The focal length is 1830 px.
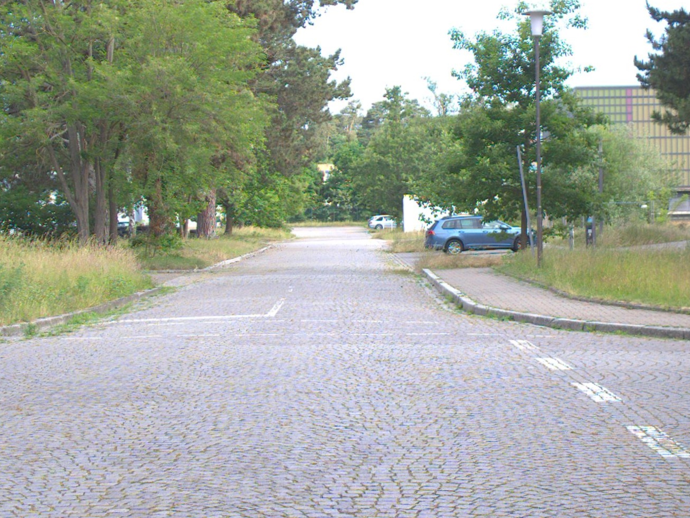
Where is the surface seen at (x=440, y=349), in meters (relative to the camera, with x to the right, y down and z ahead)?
(1.02, 0.95, 19.46)

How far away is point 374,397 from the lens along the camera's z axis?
14257mm

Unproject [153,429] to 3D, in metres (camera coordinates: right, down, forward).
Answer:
(-1.29, 1.14, 12.23)

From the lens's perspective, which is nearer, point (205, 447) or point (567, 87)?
point (205, 447)

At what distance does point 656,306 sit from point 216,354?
32.7 ft

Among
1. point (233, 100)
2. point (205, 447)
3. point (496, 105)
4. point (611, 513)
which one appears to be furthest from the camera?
point (233, 100)

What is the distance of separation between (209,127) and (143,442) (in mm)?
38206

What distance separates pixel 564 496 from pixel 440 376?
6762mm

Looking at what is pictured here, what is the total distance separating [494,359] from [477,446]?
6.79m

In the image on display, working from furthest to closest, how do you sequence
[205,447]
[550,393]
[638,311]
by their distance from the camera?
[638,311], [550,393], [205,447]

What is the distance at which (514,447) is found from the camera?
36.5 ft

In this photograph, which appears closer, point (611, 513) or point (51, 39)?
point (611, 513)

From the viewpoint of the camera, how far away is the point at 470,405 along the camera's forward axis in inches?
537

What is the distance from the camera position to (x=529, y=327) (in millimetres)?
23873

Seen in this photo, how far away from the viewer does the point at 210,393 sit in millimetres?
14470

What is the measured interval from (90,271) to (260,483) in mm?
22194

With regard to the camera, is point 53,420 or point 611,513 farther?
point 53,420

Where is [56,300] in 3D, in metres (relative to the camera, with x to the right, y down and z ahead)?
(-4.20, 0.60, 26.50)

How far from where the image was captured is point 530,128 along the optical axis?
4860 cm

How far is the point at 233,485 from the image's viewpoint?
9.71 m

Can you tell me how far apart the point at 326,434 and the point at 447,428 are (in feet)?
2.80

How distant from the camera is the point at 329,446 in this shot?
11208 millimetres

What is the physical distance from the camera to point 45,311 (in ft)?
81.6
